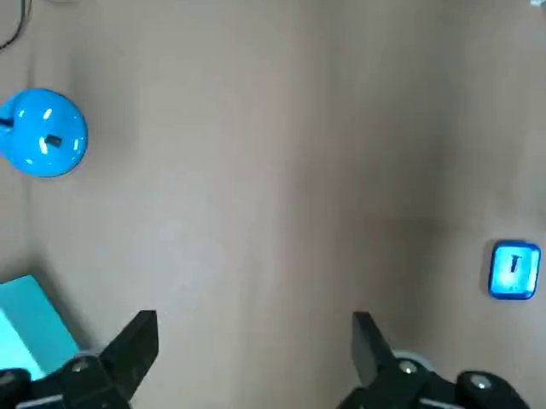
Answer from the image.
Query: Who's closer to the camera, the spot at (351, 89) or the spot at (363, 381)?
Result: spot at (363, 381)
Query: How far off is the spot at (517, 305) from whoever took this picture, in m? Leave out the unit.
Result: 0.625
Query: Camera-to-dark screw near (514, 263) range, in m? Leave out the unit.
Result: 0.601
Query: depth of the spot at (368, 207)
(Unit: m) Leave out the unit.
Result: 0.588
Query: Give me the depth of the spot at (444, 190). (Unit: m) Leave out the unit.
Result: 0.590
